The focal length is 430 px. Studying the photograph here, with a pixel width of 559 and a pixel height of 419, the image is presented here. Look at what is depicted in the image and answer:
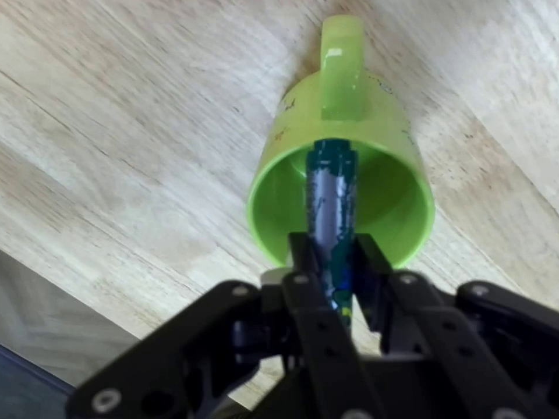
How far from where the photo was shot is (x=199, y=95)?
0.899ft

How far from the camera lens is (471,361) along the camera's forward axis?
3.46 inches

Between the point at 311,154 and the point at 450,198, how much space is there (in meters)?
0.166

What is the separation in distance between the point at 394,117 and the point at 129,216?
0.756 ft

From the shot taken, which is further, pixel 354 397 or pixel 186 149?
pixel 186 149

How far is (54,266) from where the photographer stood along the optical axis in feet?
1.297

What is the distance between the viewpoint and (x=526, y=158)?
27.2 centimetres

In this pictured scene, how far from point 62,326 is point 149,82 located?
5.494 feet

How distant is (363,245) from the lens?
0.158 metres

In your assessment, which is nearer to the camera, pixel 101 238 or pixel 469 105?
pixel 469 105

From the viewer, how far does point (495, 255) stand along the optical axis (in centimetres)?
31.8

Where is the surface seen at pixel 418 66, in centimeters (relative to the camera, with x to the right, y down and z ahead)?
(7.9, -8.1, 24.7)

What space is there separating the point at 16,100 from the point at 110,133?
0.069 metres

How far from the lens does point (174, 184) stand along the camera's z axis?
31.9cm

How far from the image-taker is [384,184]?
26.5cm

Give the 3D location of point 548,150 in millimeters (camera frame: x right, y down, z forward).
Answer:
(161, -36, 267)

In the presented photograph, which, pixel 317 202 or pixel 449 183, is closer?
pixel 317 202

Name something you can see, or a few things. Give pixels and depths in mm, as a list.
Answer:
- marker (327,200): 160 mm
